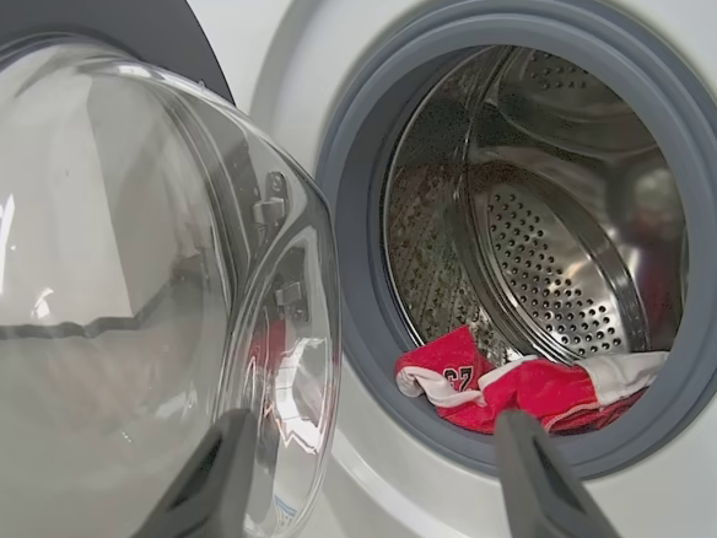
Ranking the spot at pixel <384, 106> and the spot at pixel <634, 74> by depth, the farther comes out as the spot at pixel <384, 106>.
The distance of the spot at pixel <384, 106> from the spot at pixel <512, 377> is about 23.8 cm.
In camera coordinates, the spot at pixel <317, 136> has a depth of 49.4 cm.
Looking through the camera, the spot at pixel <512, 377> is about 49.1 cm away.
